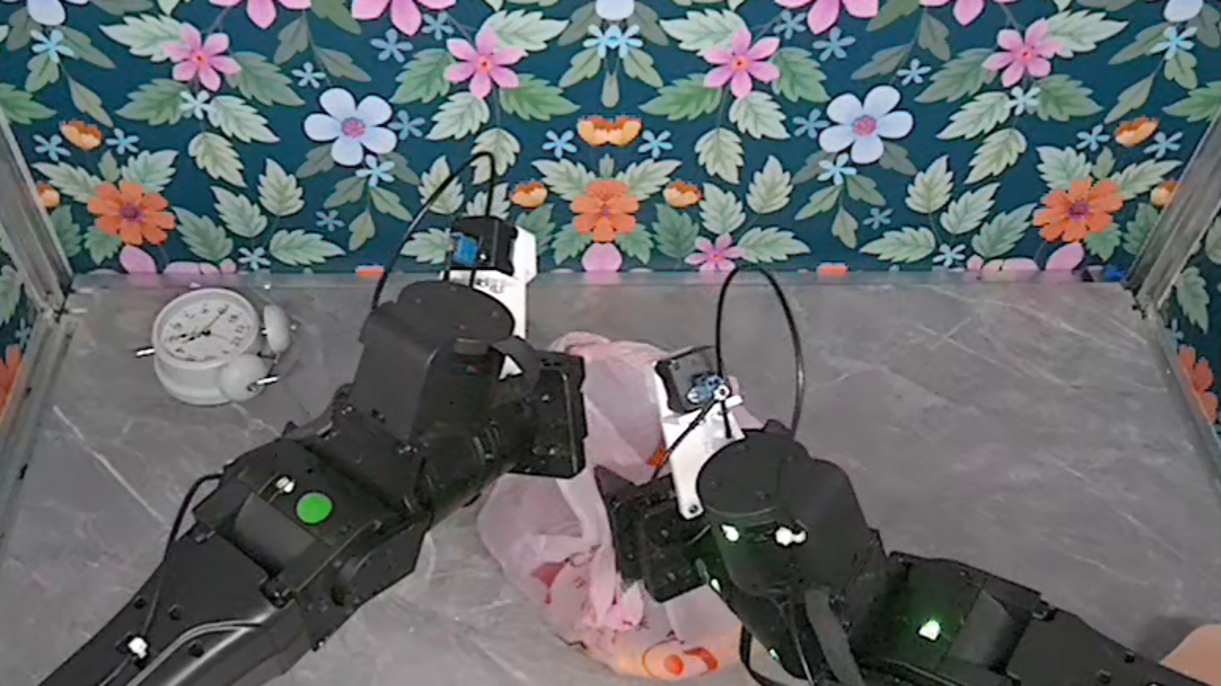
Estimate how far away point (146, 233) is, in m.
1.22
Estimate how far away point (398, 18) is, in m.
1.03
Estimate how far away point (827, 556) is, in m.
0.53
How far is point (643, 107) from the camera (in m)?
1.11
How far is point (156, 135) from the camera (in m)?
1.13
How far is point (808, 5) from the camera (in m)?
1.03
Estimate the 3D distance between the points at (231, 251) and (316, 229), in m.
0.10
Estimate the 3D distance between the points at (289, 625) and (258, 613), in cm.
2.1
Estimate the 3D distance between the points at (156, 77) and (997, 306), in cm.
87.7
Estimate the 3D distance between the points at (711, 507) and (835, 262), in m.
0.77
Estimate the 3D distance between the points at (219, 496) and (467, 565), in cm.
52.3
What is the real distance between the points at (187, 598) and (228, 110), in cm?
73.8
